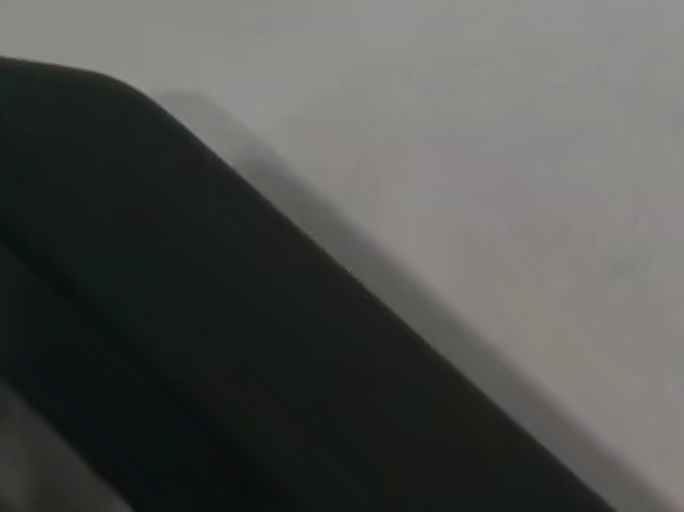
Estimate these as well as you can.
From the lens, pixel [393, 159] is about 0.261 metres away.
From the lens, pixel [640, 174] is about 0.246 metres away.
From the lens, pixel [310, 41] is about 0.274 metres away.
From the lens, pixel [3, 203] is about 0.190 metres away.
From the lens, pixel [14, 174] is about 0.197 metres away.
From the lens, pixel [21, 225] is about 0.188 metres away.
